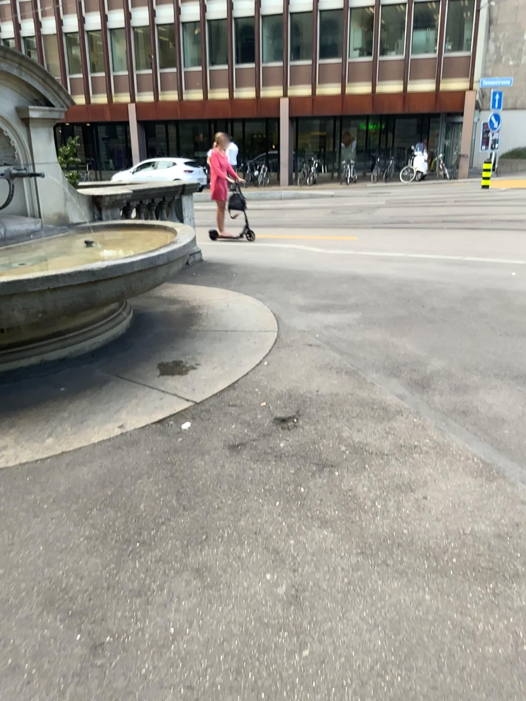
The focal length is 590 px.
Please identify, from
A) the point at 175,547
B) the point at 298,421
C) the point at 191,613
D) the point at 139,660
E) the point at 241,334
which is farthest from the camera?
the point at 241,334

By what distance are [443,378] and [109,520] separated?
244 cm

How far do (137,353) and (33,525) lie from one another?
2.08m

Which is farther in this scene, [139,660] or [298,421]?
[298,421]

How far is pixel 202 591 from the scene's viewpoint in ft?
6.87

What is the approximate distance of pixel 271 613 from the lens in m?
1.99

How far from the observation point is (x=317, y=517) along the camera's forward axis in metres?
2.50

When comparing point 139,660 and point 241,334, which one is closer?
point 139,660

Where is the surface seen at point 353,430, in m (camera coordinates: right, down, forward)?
(0.51, 0.49, 3.27)

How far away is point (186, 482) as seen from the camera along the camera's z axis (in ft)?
9.13

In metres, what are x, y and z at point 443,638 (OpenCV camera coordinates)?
(0.58, 0.94, 1.88)

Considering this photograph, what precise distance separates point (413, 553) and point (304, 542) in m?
0.43

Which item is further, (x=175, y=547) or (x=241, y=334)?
(x=241, y=334)

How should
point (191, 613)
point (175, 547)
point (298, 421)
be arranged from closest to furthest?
point (191, 613)
point (175, 547)
point (298, 421)

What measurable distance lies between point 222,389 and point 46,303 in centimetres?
121

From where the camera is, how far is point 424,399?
3.63m

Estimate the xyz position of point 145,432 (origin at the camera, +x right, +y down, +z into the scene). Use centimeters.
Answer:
(-65, 50, 326)

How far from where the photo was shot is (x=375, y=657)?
5.94ft

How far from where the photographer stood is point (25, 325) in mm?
3850

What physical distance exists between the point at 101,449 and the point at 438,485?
5.59ft

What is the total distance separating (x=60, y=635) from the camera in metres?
1.89

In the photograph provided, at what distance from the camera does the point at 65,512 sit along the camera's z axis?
100 inches

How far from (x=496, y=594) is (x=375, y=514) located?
58 centimetres
